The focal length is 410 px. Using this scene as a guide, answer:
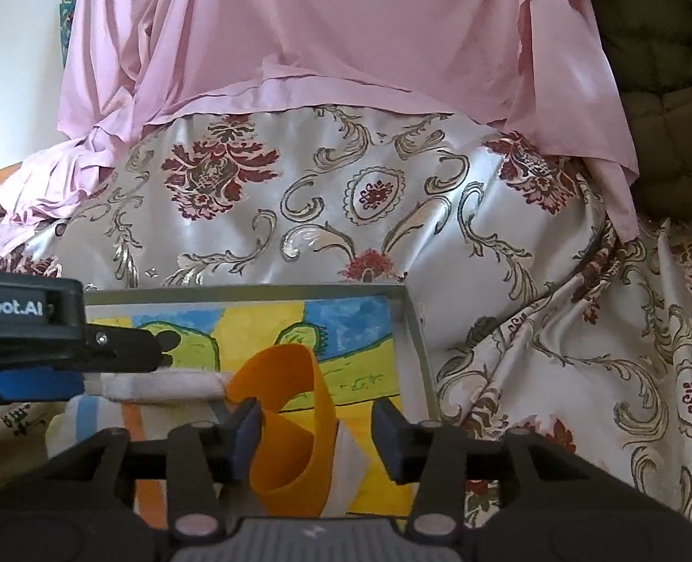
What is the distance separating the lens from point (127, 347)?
0.14m

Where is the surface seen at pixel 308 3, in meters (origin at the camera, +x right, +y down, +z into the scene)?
(-0.061, -0.534, 0.643)

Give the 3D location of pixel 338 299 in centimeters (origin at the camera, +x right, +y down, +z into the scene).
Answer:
(-0.6, 1.4, 31.6)

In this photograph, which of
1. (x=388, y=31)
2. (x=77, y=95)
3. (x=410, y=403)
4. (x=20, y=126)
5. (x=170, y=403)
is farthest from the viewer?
(x=20, y=126)

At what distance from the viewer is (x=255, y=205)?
0.40m

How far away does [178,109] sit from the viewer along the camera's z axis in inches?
22.39

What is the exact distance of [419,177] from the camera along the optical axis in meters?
0.38

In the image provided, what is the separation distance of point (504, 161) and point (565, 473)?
14.70 inches

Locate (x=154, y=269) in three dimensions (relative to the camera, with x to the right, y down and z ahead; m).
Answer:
(-0.176, -0.013, 0.347)

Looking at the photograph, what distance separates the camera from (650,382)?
9.87 inches

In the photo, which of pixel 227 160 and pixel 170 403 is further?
pixel 227 160

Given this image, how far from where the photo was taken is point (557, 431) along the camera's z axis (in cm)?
22.9

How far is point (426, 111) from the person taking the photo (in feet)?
1.61

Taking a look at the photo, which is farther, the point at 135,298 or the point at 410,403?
the point at 135,298

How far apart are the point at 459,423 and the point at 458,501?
7.57 inches

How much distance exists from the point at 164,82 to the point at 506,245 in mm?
700

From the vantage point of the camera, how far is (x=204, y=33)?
0.67 m

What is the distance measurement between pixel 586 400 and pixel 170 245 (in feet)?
1.25

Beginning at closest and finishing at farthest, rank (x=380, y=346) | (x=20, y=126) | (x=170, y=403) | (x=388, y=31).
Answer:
1. (x=170, y=403)
2. (x=380, y=346)
3. (x=388, y=31)
4. (x=20, y=126)

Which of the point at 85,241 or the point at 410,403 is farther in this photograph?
the point at 85,241

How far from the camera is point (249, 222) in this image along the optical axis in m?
0.39

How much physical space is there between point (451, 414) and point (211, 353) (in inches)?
7.00

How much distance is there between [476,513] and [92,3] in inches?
44.88
